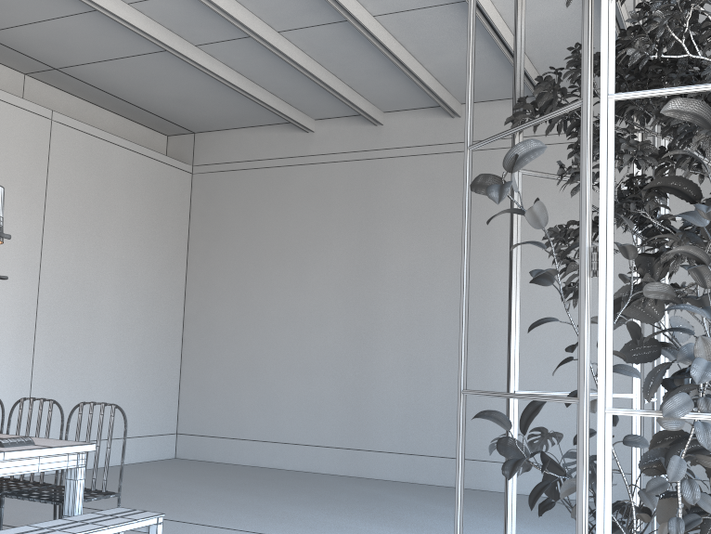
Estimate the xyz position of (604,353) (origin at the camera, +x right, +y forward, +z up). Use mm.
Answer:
(867, 2878, -301)

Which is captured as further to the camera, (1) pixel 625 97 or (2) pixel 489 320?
(2) pixel 489 320

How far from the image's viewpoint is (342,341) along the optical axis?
386 inches

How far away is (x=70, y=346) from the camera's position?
8950mm

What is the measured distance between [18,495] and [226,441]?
5.85 m

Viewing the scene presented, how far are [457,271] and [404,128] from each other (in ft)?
6.09

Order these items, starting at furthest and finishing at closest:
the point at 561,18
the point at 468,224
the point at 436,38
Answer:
the point at 436,38
the point at 561,18
the point at 468,224

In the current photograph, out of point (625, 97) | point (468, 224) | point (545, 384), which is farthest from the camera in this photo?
point (545, 384)

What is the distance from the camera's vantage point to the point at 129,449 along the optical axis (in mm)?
9788

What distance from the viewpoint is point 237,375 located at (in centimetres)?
1035

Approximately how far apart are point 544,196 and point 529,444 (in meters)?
4.97

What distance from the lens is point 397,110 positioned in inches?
388

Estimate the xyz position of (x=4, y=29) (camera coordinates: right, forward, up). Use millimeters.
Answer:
(-3350, 7829, 2265)

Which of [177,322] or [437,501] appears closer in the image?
[437,501]

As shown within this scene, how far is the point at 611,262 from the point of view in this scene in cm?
292

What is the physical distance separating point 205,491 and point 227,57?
14.2 ft

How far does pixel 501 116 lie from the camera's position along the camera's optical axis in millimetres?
9325

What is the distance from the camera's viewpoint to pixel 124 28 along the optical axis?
771 cm

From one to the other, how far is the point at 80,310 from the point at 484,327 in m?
4.49

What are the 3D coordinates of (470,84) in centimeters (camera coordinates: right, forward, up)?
(52, 380, 83)

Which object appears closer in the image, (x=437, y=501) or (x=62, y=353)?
(x=437, y=501)

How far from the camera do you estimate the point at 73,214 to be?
905cm

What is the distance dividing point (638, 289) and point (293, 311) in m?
6.74
